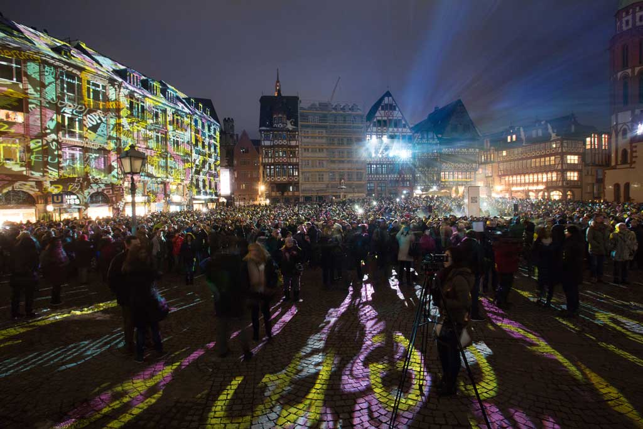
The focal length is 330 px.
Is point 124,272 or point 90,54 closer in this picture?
point 124,272

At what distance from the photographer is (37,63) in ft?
75.8

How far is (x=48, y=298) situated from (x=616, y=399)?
11.5 meters

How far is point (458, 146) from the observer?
61.4 metres

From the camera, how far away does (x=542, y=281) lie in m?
7.36

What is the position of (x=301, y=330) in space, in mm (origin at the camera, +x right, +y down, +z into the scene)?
(-370, 2176, 6164)

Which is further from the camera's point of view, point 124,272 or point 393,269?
point 393,269

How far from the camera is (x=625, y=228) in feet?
29.0

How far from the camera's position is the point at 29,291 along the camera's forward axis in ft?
22.7

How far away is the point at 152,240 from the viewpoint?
10.1 metres

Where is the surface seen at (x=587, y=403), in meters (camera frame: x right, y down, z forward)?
(3.06, 2.17, 3.79)

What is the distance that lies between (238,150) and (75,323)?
184ft

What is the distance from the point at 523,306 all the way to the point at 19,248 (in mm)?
10580

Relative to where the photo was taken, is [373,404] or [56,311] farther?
[56,311]

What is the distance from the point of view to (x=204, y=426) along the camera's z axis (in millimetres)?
3512

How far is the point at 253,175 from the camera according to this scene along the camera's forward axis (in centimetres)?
5988

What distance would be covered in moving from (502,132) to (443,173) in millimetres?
16787

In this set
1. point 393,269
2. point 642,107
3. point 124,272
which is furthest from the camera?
point 642,107

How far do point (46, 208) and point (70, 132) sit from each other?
20.4 feet

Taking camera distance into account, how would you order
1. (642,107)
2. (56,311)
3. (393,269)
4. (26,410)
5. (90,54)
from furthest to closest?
(642,107), (90,54), (393,269), (56,311), (26,410)

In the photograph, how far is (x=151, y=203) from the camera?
112ft

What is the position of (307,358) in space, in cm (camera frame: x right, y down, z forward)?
(-21, 220, 504)

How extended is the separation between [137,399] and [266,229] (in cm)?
781
